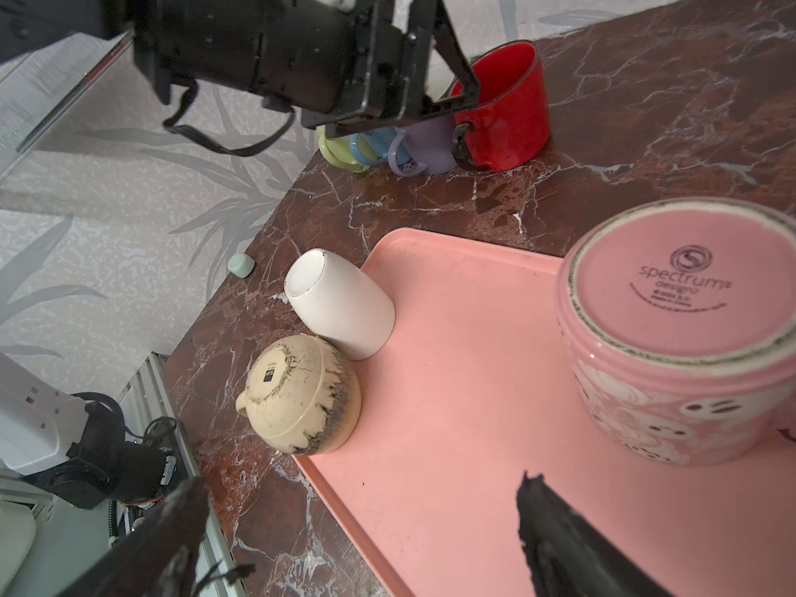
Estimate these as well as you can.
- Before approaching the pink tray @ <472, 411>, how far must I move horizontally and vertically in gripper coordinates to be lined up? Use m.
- right by 0.089 meters, down by 0.107 meters
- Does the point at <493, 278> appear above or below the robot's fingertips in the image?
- above
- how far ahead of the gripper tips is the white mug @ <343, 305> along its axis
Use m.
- 0.217 meters
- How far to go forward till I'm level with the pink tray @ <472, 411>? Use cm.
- 14.3 centimeters
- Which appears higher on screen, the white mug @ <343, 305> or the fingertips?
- the white mug @ <343, 305>
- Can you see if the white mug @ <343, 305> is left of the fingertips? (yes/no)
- yes
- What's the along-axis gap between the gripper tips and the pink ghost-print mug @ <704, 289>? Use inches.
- 2.2 inches
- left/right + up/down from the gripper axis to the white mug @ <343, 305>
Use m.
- left by 0.019 meters, down by 0.057 meters
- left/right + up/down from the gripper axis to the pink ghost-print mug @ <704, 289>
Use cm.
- right by 13.2 centimeters, up by 3.4 centimeters
